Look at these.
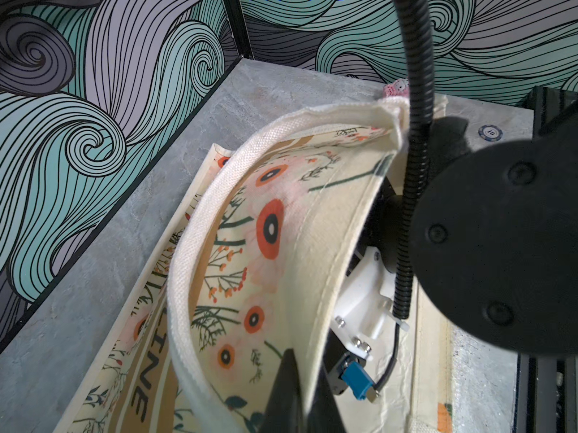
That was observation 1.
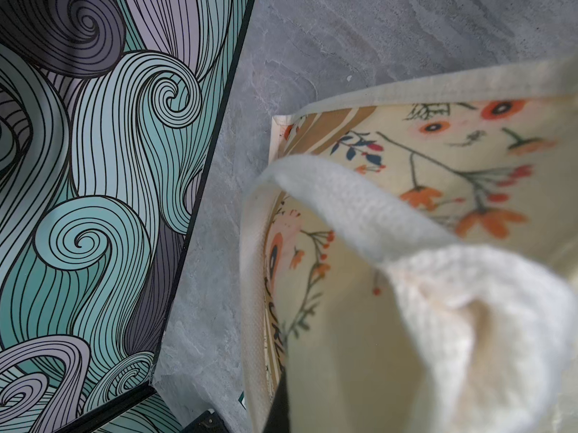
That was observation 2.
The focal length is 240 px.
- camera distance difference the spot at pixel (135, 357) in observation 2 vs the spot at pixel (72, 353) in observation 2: 0.128 m
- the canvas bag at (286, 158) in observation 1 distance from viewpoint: 0.170 m
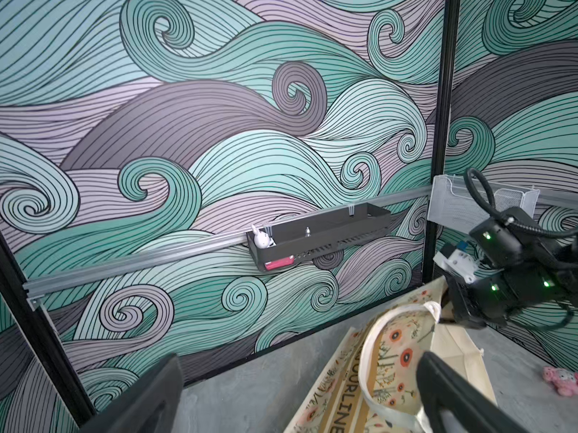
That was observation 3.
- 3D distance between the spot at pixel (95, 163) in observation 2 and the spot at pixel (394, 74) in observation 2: 0.492 m
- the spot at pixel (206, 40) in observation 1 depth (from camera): 0.623 m
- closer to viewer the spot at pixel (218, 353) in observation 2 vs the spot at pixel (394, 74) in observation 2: the spot at pixel (394, 74) in observation 2
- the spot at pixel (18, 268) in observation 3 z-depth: 0.511 m
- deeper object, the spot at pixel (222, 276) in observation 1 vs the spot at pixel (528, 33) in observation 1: the spot at pixel (528, 33) in observation 1
